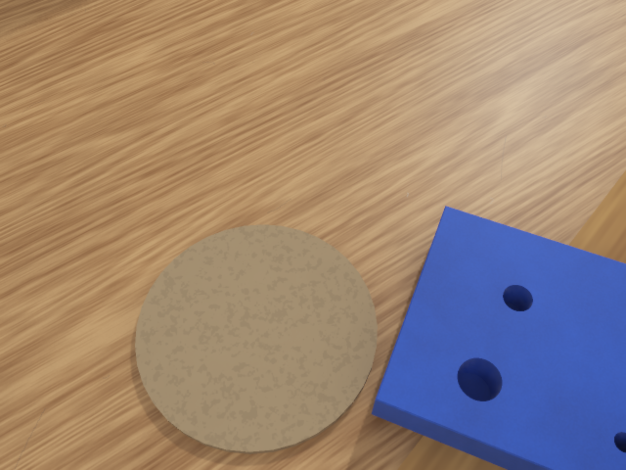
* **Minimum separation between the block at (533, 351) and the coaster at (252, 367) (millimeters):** 6mm
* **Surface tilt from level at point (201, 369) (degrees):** 0 deg
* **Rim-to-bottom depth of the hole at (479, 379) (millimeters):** 18mm
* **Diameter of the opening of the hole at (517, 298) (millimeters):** 12mm
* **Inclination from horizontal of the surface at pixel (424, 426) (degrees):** 90 deg
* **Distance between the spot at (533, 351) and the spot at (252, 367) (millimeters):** 112mm
